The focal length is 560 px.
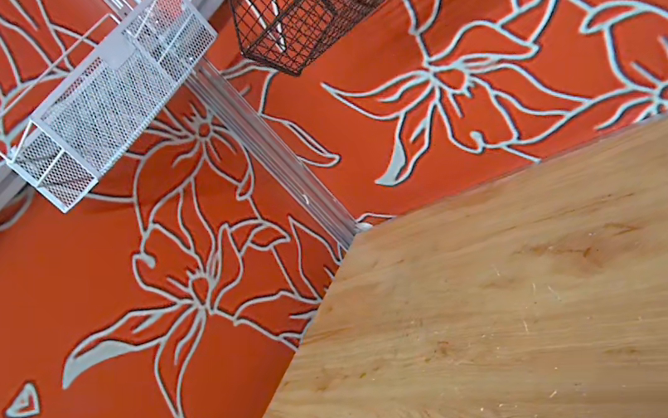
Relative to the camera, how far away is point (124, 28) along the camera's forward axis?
2.090 feet

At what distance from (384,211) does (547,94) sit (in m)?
0.324

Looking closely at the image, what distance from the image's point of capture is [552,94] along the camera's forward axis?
25.63 inches

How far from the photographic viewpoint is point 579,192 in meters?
0.587

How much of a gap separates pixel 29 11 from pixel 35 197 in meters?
0.235

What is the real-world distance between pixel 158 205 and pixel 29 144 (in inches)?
7.51

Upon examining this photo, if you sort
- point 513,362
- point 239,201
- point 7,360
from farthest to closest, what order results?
point 239,201 > point 7,360 > point 513,362

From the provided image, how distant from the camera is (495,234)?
643mm

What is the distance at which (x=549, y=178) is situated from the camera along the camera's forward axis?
642 mm

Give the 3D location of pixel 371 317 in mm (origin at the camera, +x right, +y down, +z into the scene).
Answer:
(47, 134, 714)

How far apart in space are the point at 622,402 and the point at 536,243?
0.213 metres

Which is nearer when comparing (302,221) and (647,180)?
(647,180)

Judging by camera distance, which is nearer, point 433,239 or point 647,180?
point 647,180

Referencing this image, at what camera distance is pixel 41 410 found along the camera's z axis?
2.021ft

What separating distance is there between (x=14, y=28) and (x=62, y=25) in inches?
2.41

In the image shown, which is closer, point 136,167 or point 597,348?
point 597,348

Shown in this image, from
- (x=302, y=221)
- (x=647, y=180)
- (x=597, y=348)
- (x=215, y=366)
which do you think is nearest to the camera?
(x=597, y=348)

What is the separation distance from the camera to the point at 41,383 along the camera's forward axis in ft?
2.047

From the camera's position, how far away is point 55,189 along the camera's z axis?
648 millimetres

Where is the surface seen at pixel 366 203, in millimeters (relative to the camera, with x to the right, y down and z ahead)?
(50, -4, 913)

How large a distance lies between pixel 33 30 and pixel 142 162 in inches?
8.01

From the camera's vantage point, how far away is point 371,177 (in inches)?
34.13

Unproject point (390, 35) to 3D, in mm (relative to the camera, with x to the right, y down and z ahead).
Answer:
(65, -189, 696)
